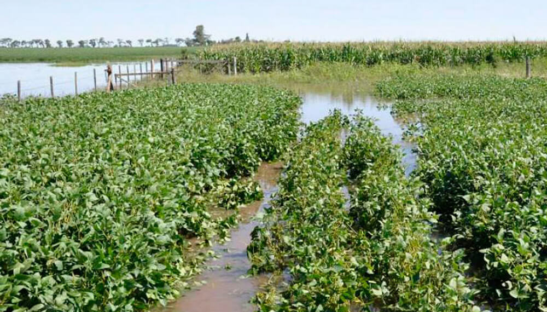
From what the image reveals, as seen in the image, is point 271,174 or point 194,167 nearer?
point 194,167

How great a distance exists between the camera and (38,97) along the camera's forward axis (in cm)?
2258

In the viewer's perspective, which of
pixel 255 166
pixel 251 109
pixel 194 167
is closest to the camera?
pixel 194 167

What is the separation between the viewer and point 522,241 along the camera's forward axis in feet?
19.9

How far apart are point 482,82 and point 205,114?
18131mm

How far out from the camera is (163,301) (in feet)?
19.8

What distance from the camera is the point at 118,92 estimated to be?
21.1 meters

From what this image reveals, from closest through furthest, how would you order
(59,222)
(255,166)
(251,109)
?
(59,222) → (255,166) → (251,109)

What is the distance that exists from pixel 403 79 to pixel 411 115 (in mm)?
11998

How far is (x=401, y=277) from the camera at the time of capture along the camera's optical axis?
6.08 m

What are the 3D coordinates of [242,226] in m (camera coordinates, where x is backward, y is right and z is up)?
(-9.77, -0.47, -1.06)

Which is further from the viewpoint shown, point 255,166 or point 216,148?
point 255,166

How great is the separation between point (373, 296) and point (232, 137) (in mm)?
6268

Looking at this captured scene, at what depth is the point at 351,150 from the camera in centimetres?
1308

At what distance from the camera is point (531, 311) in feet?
19.5

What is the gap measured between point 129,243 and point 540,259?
160 inches

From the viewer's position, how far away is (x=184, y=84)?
26.9m

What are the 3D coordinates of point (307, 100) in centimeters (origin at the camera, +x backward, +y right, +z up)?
(-2839, 147, 241)

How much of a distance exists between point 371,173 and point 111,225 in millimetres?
4894

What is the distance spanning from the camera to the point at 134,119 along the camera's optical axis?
13039 millimetres

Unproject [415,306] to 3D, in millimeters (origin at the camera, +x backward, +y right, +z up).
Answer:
(-5547, 1214, -1289)

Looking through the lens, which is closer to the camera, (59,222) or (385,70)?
(59,222)

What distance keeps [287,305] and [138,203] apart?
1.87m
